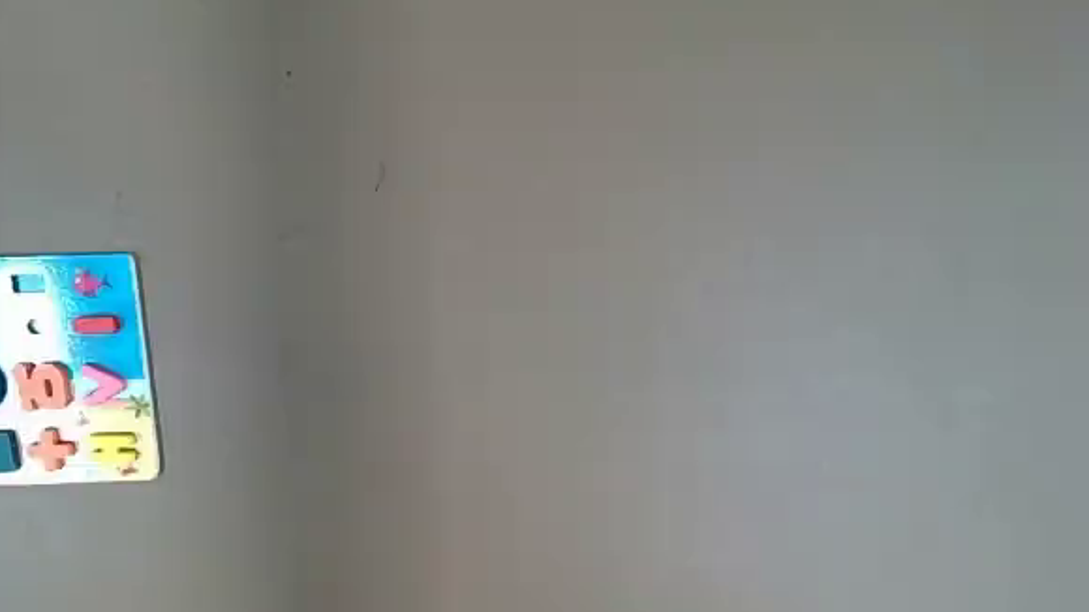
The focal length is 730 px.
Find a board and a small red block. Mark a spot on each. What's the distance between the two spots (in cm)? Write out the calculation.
Board: pixel (19, 372), depth ≈ 55.6 cm
Small red block: pixel (89, 323), depth ≈ 55.1 cm
Difference across the image ≈ 6.8 cm
Depth difference = 55.6 − 55.1 = 0.5 cm
Distance = √(difference across the image² + depth difference²) = √(6.8² + 0.5²) = 6.8 cm
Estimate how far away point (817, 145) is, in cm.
53.5
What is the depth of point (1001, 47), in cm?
52.2
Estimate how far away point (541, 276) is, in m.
0.553
